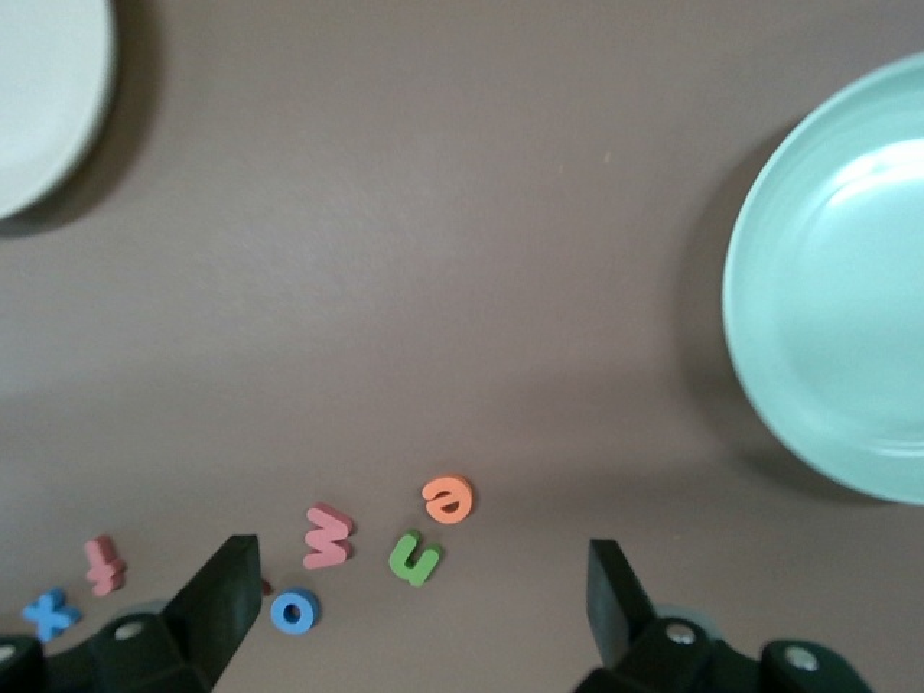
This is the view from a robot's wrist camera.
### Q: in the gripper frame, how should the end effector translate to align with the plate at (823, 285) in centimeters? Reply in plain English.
Just 18.5 centimetres right and 7.8 centimetres up.

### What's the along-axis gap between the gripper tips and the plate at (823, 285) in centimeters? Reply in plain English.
Approximately 11.2 centimetres.

